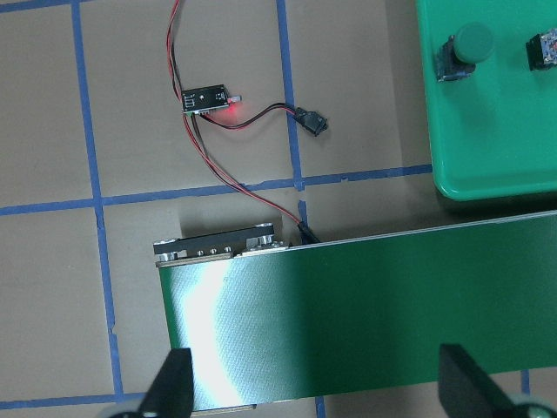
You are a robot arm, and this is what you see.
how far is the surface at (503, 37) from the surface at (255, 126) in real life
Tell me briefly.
0.298 metres or so.
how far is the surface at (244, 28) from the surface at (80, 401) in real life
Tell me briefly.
0.491 metres or so.
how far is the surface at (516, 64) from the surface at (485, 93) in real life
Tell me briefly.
0.047 metres or so.
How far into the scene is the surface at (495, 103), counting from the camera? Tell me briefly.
Roughly 0.455 metres from the viewpoint.
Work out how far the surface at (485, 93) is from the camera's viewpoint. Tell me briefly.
0.455 metres or so.
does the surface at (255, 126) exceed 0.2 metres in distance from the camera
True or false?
true
